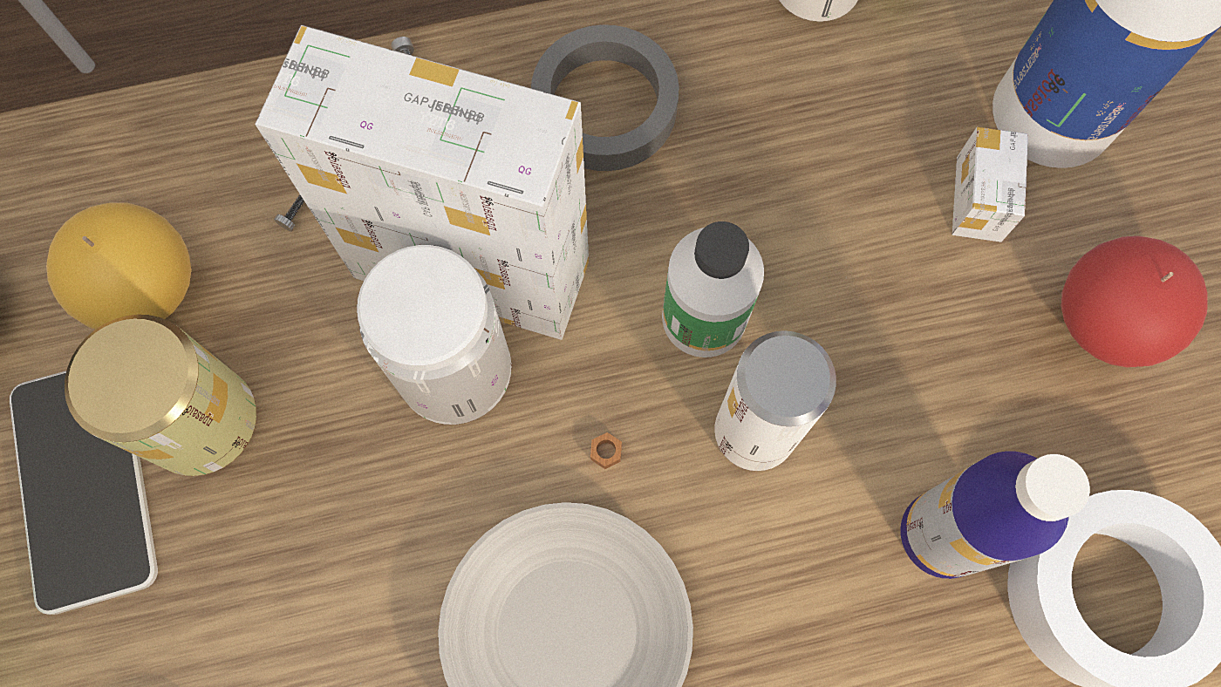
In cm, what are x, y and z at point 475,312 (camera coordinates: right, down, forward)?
(-7.3, -1.7, 57.0)

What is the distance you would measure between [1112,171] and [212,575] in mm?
665

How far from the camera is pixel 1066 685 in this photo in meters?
0.638

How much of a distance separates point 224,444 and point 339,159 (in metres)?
0.222

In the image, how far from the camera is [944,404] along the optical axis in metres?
0.691

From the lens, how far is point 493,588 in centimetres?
64.7

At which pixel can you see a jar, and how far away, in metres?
(435, 333), 0.566 metres

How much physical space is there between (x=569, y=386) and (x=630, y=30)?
261 mm

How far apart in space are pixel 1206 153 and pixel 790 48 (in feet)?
0.995

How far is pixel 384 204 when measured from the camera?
56.7 centimetres

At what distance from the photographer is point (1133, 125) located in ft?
2.472

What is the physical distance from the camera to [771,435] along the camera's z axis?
577 mm

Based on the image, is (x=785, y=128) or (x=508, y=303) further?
(x=785, y=128)

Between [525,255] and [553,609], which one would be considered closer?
[525,255]

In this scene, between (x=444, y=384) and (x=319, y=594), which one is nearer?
(x=444, y=384)

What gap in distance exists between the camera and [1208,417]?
27.11 inches

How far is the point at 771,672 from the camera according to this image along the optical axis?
0.640 m

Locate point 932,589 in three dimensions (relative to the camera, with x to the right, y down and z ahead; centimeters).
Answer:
(20.1, 15.3, 65.5)

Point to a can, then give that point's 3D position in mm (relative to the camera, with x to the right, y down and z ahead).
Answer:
[774,399], at (86, 30, 554)
